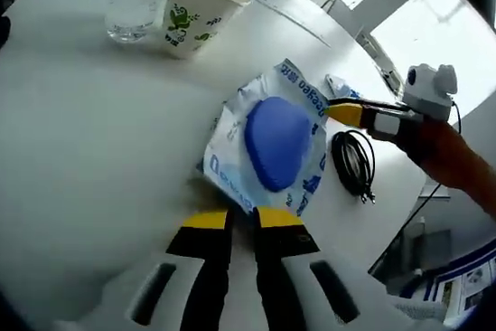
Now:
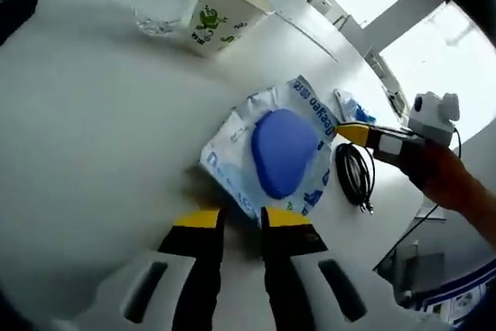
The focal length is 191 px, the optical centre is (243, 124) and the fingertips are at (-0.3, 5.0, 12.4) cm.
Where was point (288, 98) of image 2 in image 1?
[277, 84]
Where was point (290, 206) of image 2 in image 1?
[290, 198]
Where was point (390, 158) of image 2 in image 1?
[388, 137]
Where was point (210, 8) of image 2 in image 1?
[180, 6]
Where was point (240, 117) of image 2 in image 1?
[231, 111]
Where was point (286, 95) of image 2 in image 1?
[275, 82]
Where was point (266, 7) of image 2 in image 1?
out of view
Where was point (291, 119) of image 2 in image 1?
[282, 107]
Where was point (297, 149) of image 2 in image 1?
[291, 138]
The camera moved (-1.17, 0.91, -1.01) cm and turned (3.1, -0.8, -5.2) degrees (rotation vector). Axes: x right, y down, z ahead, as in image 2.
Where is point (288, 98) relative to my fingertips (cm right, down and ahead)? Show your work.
Match in image 1: (277, 84)
Lens distortion: small
Without the rotation = (277, 84) rotated by (-3.1, 0.8, 5.2) degrees = (282, 98)
Disparity in x = 282 - 288 = -6 px, too small to triangulate
Depth: about 22.3 cm
Right of the camera: about 5.4 cm
Down from the camera: about -3.2 cm
From the fingertips = (right, down, depth) - fingertips = (5.4, -3.2, 22.3) - (-0.3, 5.0, 12.4) = (5.7, -8.2, 9.9) cm
Between the fingers? no
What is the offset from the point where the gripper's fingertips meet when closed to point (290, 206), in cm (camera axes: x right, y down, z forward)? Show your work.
Match in image 1: (290, 198)
Lens distortion: small
Without the rotation = (290, 198) rotated by (-3.1, 0.8, 5.2) degrees = (286, 215)
Disparity in y = 215 - 206 = 9 px, too small to triangulate
Depth: about 15.5 cm
Right of the camera: about 4.2 cm
Down from the camera: about 7.3 cm
From the fingertips = (right, down, depth) - fingertips = (4.2, 7.3, 15.5) - (-0.3, 5.0, 12.4) = (4.5, 2.3, 3.1) cm
Between the fingers? no
